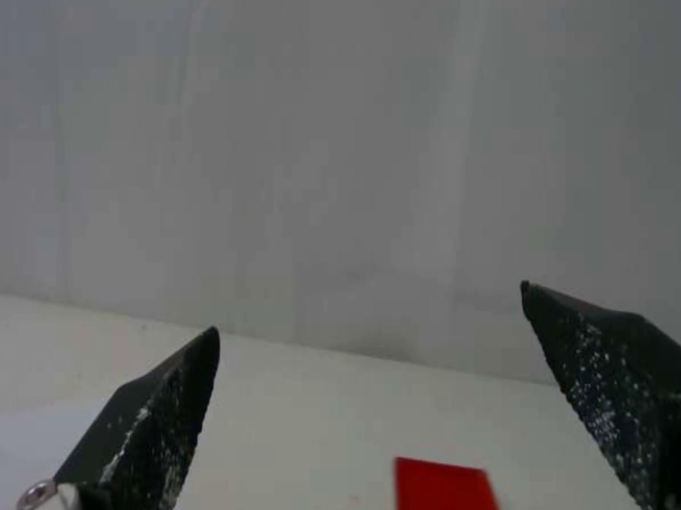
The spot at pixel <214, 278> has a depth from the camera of 54.0 centimeters.
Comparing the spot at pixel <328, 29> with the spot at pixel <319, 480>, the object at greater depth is the spot at pixel <328, 29>.
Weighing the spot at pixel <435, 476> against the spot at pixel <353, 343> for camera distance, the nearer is the spot at pixel <435, 476>.
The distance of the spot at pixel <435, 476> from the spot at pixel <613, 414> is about 26.9 centimeters.
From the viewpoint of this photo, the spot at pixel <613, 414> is 8.2 centimeters away.
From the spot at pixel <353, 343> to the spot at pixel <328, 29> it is 32.0 centimeters.
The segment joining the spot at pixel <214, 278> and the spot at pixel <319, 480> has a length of 29.9 centimeters.
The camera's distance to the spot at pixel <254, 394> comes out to 42.6 centimeters.
